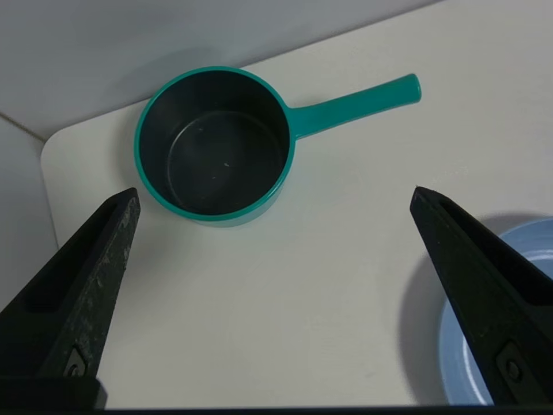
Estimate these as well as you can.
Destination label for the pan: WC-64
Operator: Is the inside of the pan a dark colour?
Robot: Yes, the inside of the pan is dark.
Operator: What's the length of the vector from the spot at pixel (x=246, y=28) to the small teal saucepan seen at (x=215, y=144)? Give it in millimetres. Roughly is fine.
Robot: 99 mm
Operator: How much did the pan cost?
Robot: The photo can't tell.
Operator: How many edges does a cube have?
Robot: A cube has 12 edges.
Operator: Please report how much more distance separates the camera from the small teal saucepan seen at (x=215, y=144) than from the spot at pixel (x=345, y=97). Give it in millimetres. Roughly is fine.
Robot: 58 mm
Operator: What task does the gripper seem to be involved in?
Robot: It seems to be getting ready to pick up or move kitchenware on a white surface.
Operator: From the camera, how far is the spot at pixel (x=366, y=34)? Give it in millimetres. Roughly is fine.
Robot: 357 mm
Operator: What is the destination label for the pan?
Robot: WC-64
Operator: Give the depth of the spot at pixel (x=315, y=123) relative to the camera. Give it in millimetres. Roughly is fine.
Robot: 278 mm
